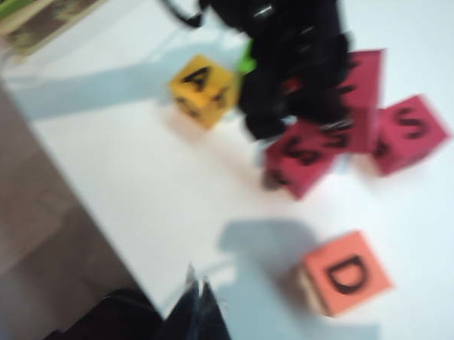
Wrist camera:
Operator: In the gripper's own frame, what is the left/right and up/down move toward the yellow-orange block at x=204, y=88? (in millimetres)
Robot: Go 24 millimetres left and 43 millimetres down.
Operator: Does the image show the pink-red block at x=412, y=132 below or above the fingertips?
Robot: In the image, the pink-red block at x=412, y=132 is above the fingertips.
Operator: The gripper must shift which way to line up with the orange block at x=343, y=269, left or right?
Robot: I'm going with right.
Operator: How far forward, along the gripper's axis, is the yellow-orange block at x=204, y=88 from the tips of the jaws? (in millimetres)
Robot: It's 272 millimetres.
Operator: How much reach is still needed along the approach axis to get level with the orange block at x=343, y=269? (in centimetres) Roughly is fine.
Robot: 13 centimetres forward.
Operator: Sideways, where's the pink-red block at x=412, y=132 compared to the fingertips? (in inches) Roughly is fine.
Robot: Best guess: 6 inches right.
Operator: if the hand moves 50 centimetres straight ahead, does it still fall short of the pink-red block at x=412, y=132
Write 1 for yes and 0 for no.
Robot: 0
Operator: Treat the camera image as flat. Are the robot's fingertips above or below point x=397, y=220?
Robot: The robot's fingertips appear below point x=397, y=220 in the camera image.
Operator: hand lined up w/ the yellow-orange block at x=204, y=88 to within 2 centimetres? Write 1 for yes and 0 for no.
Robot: 0
